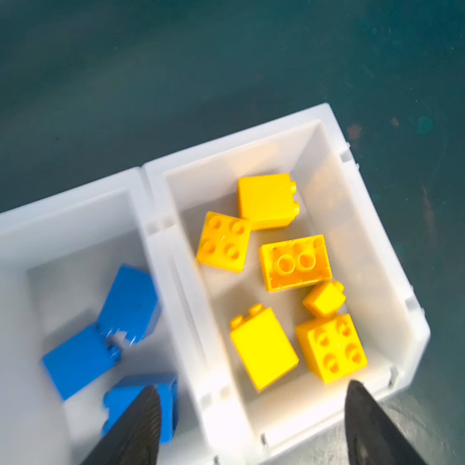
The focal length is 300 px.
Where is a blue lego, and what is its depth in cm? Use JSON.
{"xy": [83, 358], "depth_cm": 19.9}
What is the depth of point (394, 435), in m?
0.07
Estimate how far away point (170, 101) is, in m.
0.26
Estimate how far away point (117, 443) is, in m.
0.07
